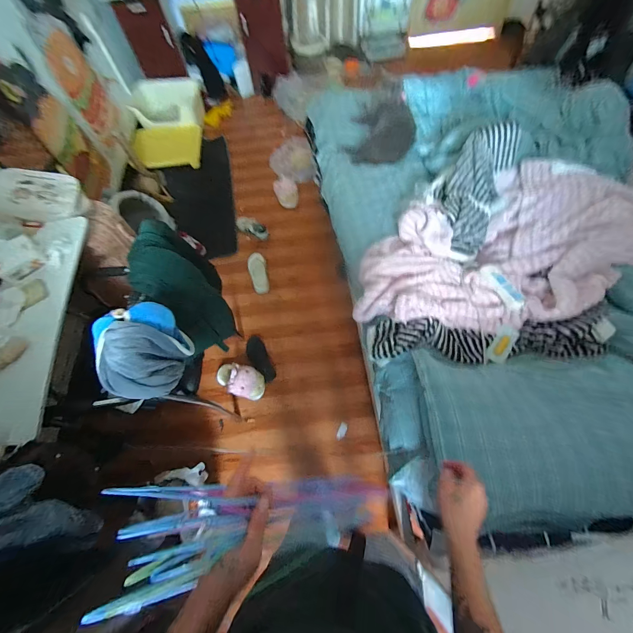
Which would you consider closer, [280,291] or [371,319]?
[371,319]

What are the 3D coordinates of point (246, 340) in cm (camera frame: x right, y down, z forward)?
(-36.4, 12.2, 153.6)

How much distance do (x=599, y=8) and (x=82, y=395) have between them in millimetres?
2628

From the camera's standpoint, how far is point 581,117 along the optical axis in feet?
3.724

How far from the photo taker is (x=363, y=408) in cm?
132.4

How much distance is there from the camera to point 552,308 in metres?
0.840

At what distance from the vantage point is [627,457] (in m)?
0.692

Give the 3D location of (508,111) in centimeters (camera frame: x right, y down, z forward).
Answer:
(82.9, -88.5, 128.0)

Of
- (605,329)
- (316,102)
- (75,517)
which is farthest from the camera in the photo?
(316,102)

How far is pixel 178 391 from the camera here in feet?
3.307

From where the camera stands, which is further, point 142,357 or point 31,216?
point 31,216

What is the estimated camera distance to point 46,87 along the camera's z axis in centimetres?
150.3

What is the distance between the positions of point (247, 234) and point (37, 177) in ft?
3.166

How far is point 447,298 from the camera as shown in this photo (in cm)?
91.9

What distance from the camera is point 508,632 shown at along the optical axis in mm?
442

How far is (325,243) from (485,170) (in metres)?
0.939

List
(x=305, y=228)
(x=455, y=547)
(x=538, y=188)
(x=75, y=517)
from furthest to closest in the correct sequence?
(x=305, y=228) → (x=538, y=188) → (x=75, y=517) → (x=455, y=547)

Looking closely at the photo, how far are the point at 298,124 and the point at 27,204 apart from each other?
5.491 feet

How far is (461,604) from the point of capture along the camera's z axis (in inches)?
15.11

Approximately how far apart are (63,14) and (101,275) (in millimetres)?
1657

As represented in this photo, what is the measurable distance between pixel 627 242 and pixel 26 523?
59.38 inches

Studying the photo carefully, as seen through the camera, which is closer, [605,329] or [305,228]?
[605,329]

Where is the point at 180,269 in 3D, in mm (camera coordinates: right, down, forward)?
(-367, -126, 802)
